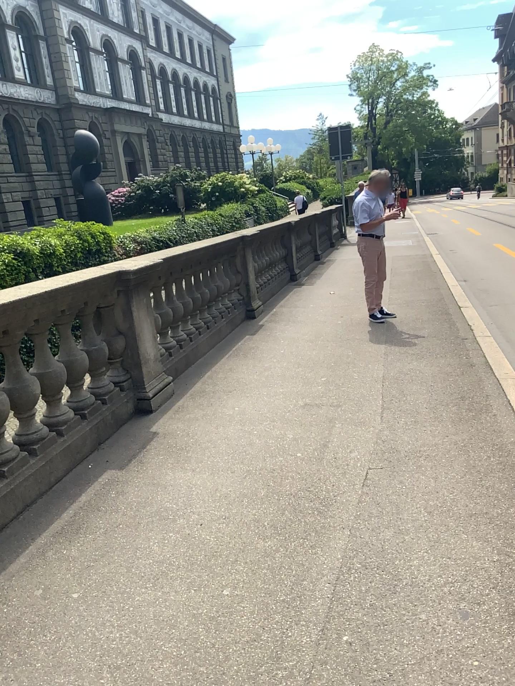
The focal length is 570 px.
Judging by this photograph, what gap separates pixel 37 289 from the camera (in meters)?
3.00

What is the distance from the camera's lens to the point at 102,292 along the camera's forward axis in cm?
366

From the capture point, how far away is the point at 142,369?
162 inches

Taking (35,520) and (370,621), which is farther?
(35,520)

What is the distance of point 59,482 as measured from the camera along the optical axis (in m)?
3.10

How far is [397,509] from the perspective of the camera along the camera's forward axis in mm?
2684

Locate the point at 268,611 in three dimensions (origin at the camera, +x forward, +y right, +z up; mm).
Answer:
(2084, 44, -1007)

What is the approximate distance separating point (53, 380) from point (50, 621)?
143 cm

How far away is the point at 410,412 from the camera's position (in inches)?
150

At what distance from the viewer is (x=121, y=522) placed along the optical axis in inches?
107

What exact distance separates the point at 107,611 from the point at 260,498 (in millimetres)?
954

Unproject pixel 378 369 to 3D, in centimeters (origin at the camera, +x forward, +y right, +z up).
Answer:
(475, 102, -29)

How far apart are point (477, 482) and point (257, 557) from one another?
47.1 inches

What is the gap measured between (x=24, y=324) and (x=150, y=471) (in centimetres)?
106

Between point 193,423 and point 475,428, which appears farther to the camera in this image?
point 193,423

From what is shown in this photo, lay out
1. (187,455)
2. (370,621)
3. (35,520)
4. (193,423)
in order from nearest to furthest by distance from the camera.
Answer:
(370,621) < (35,520) < (187,455) < (193,423)

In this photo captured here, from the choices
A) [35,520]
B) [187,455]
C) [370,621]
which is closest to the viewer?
[370,621]

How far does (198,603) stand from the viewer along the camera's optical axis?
7.04ft

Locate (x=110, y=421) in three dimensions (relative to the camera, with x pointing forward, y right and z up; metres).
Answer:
(3.78, -0.97, -0.56)

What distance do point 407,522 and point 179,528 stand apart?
1039 millimetres

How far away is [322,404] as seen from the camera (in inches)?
161

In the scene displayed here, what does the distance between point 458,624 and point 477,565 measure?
1.11 feet
